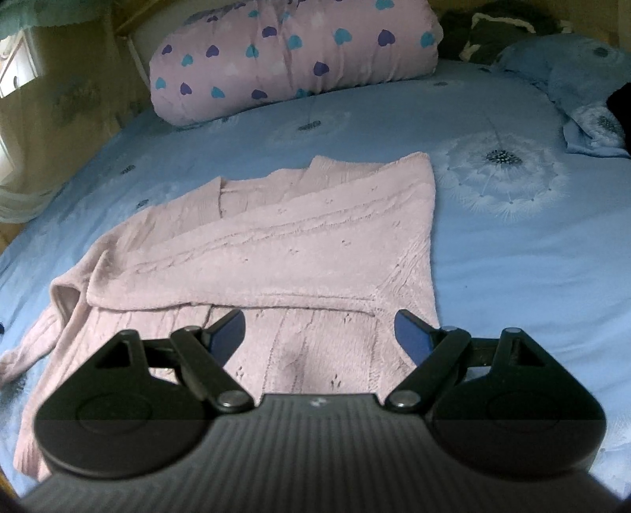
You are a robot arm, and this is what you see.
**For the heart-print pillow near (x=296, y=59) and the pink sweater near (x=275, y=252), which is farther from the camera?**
That's the heart-print pillow.

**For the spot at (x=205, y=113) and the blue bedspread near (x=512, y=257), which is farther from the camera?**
That's the spot at (x=205, y=113).

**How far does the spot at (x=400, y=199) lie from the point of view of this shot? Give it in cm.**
Looks like 26.7 cm.

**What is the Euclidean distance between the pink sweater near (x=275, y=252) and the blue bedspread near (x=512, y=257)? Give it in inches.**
I'd say 8.2 in.

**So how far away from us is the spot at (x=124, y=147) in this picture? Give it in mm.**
It's 1005 mm away.

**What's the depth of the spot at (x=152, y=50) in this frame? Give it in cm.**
Roughly 112.3 cm.

